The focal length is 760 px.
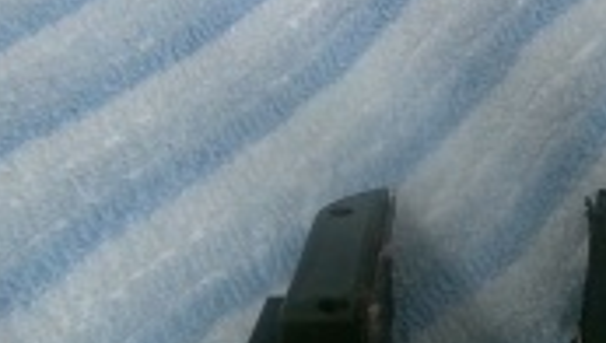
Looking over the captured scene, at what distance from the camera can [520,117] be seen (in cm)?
10.7

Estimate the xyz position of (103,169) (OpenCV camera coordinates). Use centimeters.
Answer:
(-2.9, 0.0, 11.7)

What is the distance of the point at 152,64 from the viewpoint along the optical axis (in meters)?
0.13

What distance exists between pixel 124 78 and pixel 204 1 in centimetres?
2.1

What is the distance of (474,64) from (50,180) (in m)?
0.07

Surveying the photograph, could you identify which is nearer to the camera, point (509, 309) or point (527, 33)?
point (509, 309)

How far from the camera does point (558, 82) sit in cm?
10.8

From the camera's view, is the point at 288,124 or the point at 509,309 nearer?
the point at 509,309

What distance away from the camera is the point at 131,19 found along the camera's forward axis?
13.7 cm

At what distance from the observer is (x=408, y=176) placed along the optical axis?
0.353 feet

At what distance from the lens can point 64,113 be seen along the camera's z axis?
0.12 metres

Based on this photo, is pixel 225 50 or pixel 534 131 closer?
pixel 534 131

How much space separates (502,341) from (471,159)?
0.087 ft

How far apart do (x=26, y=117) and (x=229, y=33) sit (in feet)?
0.11

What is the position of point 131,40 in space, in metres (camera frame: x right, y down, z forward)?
(-0.028, -0.022, 0.134)

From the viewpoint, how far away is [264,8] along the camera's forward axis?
0.13 meters

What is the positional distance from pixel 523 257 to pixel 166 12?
0.250 feet

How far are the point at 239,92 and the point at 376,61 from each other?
2.2 cm

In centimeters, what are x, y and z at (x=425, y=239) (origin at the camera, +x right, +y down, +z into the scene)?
(1.7, 0.9, 10.0)

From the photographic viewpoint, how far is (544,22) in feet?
0.38

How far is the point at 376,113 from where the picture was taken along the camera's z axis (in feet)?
0.38
